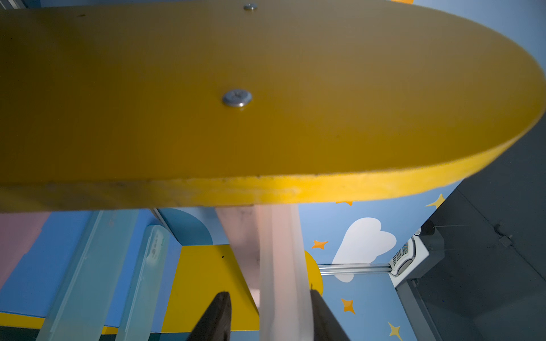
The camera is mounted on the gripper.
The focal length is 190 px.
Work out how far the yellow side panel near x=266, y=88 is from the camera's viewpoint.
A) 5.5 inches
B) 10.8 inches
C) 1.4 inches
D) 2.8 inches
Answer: D
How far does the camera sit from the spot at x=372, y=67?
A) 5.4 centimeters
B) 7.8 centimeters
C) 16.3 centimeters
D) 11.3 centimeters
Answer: B
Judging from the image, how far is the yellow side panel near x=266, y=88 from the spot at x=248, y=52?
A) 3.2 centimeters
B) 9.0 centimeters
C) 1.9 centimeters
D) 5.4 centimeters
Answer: A
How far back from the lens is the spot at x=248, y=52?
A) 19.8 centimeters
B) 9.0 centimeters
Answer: B
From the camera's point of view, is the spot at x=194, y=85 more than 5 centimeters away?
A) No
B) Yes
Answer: B
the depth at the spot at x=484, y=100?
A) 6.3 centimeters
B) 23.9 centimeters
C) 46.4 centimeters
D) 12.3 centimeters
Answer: A
